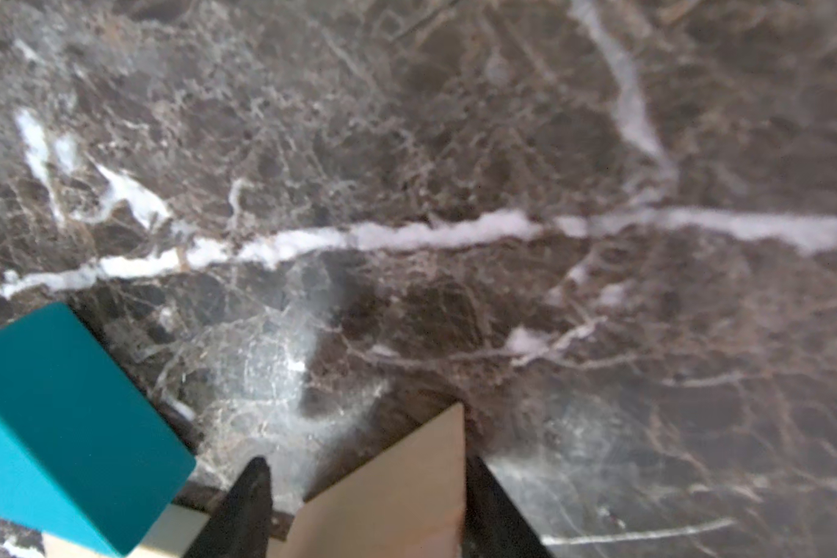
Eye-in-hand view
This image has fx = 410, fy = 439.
Tell the distance of the fingers tips to the tan triangle at pixel (389, 507). (Unit: m) No need to be exact. Just the number. 0.01
